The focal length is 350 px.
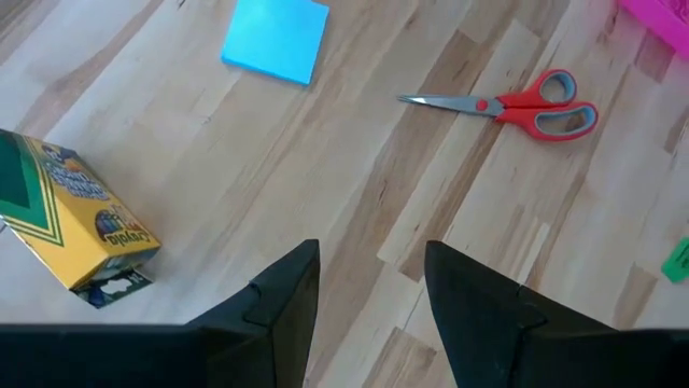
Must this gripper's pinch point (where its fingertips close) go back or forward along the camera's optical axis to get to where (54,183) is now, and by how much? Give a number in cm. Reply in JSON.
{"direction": "forward", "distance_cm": 9.1}

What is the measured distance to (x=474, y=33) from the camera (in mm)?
348

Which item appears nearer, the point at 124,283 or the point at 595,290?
the point at 124,283

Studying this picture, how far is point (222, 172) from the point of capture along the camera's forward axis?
0.286 meters

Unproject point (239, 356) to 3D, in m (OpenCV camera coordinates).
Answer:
(-0.014, 0.020, 0.044)

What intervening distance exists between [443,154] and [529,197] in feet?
0.316

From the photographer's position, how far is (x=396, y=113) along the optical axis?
321 mm

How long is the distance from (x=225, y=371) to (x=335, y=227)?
25.6cm

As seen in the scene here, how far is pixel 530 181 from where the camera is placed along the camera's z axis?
1.109 feet

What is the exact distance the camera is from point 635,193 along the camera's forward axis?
1.178 ft

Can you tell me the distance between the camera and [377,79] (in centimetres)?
32.2

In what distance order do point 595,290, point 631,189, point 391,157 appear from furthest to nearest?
point 631,189 → point 595,290 → point 391,157

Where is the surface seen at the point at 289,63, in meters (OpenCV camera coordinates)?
(-0.050, -0.117, 0.303)

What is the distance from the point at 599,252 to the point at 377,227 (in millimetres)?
229

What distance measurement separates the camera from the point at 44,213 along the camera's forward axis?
0.635 feet

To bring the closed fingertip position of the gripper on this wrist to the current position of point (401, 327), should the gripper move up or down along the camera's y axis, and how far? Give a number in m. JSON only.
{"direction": "down", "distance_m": 0.091}

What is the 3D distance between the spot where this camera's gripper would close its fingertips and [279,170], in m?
0.201

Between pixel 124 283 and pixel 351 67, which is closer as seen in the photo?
pixel 124 283

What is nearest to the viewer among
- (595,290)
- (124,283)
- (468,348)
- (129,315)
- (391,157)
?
(468,348)

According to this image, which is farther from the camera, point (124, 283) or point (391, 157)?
point (391, 157)

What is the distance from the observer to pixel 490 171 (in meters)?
0.331

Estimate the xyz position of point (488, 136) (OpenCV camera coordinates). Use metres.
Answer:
(0.136, -0.059, 0.336)

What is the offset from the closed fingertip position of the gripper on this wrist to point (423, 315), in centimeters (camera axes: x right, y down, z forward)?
(5.6, 8.3, 19.1)

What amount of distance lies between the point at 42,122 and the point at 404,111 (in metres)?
0.294

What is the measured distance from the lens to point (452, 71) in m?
0.337

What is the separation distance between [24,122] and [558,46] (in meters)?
0.490

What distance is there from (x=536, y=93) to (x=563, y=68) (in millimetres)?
57
